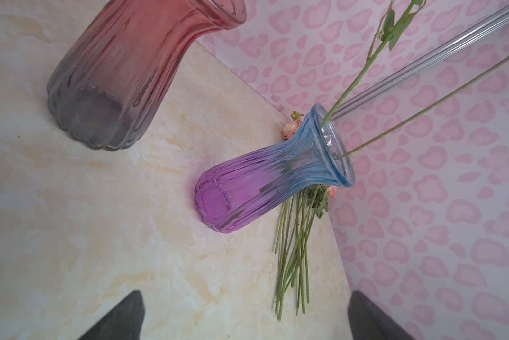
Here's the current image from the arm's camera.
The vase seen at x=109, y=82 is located 21 cm from the end effector's fingertips.
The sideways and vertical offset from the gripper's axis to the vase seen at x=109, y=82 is 12 cm left and 7 cm up.
